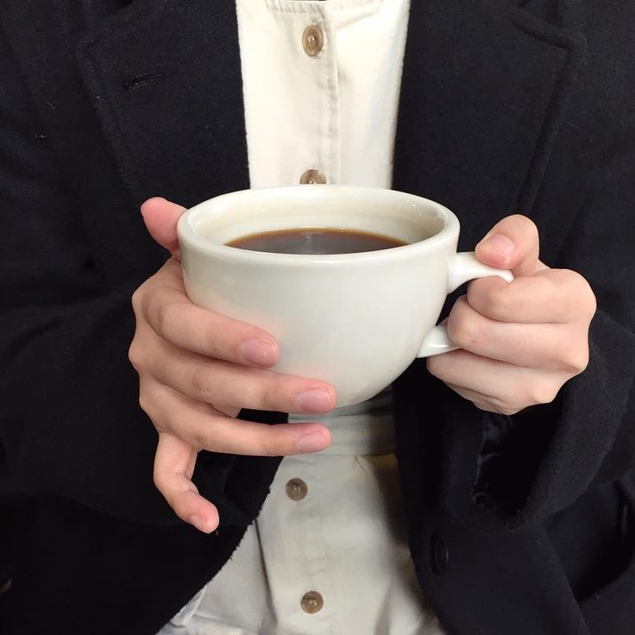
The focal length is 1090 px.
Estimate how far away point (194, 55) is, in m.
0.641
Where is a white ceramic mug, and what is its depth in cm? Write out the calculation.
Pixel: (336, 289)
Endpoints: (181, 248), (510, 279)
Size in pixels = √((510 - 181)² + (279 - 248)²) = 330 px
Real size ≈ 13.6 cm
Depth = focal length · real size / size in pixels = 1090 · 13.6 / 330 = 44.9 cm
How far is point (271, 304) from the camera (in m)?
0.436
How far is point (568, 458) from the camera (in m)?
0.589
